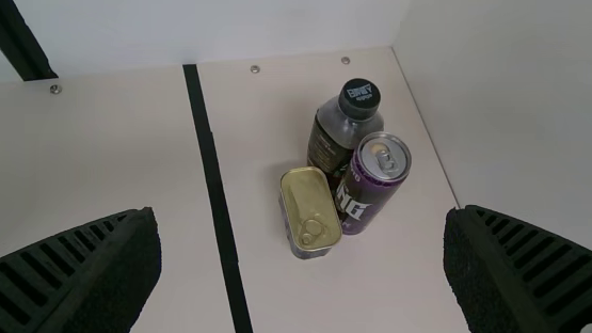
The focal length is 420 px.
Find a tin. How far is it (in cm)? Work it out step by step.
Location: (308, 209)
Edges: (299, 168), (319, 251)
Apparent size = √((319 − 299)² + (251 − 168)²) = 85 px
Real size ≈ 10.1 cm
Depth = focal length × real size / apparent size = 420 × 10.1 / 85 = 49.9 cm
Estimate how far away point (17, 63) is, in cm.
50.2
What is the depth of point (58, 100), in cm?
52.4
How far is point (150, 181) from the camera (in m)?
0.503
